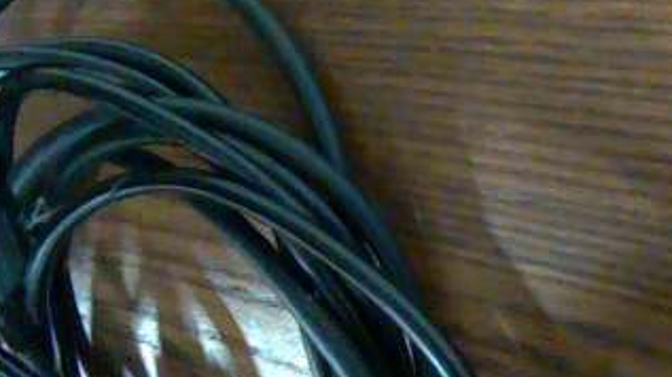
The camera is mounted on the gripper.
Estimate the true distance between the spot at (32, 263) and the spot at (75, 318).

Approximately 1.9 cm

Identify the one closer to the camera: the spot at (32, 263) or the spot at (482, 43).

The spot at (482, 43)

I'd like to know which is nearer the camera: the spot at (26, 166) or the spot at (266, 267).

The spot at (266, 267)

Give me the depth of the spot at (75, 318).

Approximately 13.7 cm

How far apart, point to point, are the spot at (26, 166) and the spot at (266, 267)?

Approximately 4.9 cm

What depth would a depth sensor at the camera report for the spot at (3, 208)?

Approximately 11.8 cm

